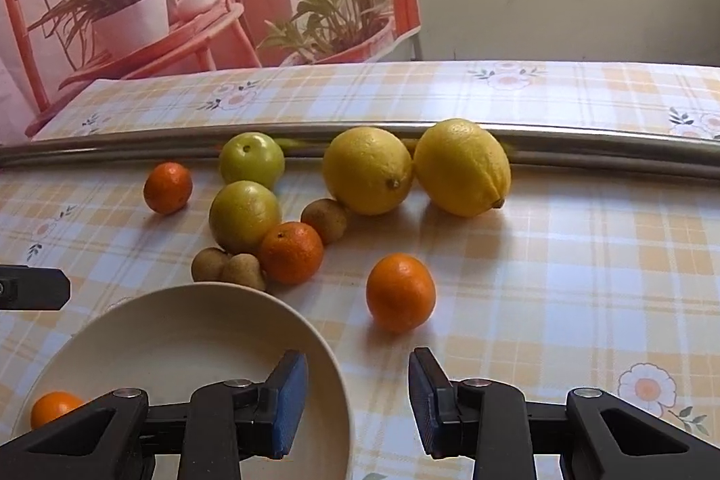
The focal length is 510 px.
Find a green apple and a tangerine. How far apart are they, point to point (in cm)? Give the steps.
Green apple: pixel (251, 155), depth ≈ 34.7 cm
Tangerine: pixel (168, 188), depth ≈ 35.9 cm
Gap across the image ≈ 7.0 cm
Depth gap = 35.9 − 34.7 = 1.2 cm
Distance = √(gap across the image² + depth gap²) = √(7.0² + 1.2²) = 7.1 cm
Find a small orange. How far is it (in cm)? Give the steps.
Pixel: (401, 295)
Edge pixels: (384, 257), (415, 327)
Size in pixels = √((415 − 384)² + (327 − 257)²) = 77 px
Real size ≈ 4.0 cm
Distance = focal length × real size ÷ size in pixels = 510 × 4.0 ÷ 77 = 26.5 cm
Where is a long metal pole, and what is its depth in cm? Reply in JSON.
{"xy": [529, 145], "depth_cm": 32.4}
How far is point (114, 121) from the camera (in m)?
0.534
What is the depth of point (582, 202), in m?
0.304
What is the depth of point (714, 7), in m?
1.049
